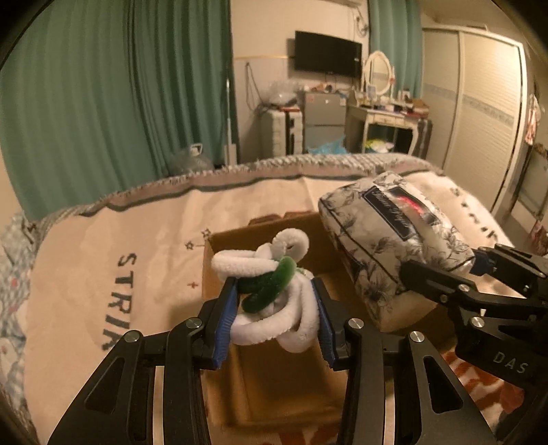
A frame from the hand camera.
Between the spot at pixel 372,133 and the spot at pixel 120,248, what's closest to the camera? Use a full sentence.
Between the spot at pixel 372,133 and the spot at pixel 120,248, the one more in the foreground is the spot at pixel 120,248.
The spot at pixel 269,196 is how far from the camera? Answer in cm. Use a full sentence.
The spot at pixel 269,196 lies at roughly 42.0 centimeters from the camera.
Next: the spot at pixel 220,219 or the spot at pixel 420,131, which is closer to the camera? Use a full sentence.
Out of the spot at pixel 220,219 and the spot at pixel 420,131, closest to the camera is the spot at pixel 220,219.
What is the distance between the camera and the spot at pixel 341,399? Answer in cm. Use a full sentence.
The estimated depth of the spot at pixel 341,399 from the camera is 15.8 centimeters.
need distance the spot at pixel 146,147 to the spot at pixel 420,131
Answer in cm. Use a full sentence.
The actual distance between the spot at pixel 146,147 and the spot at pixel 420,131 is close to 287.0 centimeters.
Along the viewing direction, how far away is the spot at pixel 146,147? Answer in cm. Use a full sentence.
In this image, the depth of the spot at pixel 146,147 is roughly 167.7 centimeters.
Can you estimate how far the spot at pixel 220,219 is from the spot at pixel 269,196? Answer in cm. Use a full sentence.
The segment joining the spot at pixel 269,196 and the spot at pixel 220,219 has a length of 11.0 centimeters.
